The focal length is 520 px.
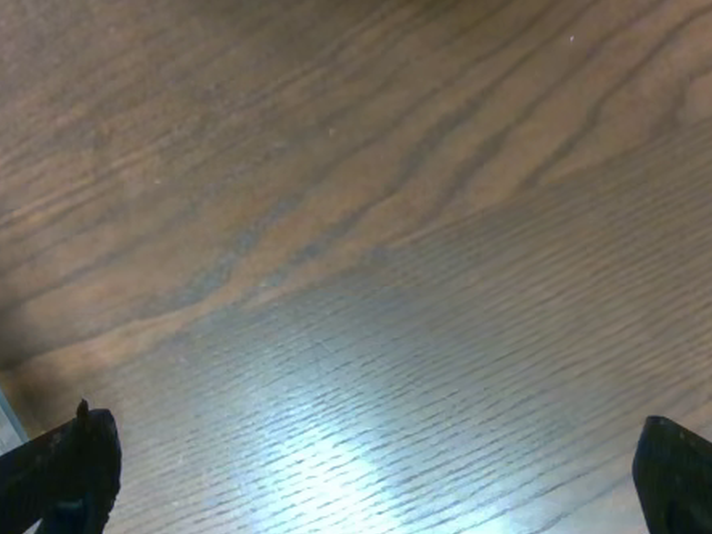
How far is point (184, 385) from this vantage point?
0.865 feet

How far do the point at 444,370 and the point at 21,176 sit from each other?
22.4 cm

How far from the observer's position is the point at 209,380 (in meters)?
0.262

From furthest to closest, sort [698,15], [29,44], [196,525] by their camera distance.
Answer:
[196,525] > [29,44] > [698,15]

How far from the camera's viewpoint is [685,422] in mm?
251

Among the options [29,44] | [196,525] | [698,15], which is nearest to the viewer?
[698,15]

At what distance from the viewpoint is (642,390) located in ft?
0.820

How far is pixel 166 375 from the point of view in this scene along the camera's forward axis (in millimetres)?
264

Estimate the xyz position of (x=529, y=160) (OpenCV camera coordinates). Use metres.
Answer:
(0.081, -0.050, 0.238)

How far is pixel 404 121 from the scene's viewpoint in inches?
9.43

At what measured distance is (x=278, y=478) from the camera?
0.877 feet

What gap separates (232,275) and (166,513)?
5.18 inches

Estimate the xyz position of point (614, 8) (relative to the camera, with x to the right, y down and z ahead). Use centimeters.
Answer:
(11.6, -11.6, 22.7)

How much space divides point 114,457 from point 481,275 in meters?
0.185

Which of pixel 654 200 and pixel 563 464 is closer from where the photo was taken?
pixel 654 200

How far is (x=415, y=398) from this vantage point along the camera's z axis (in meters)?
0.257

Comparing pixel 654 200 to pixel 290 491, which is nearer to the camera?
pixel 654 200

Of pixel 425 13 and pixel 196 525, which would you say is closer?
pixel 425 13

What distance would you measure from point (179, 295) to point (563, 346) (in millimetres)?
189

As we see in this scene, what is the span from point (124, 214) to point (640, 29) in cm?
25.4

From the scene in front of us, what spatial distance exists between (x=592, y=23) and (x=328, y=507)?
0.869 ft

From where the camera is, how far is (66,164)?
0.827 ft

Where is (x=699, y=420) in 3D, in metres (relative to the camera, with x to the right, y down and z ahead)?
(0.171, 0.076, 0.250)
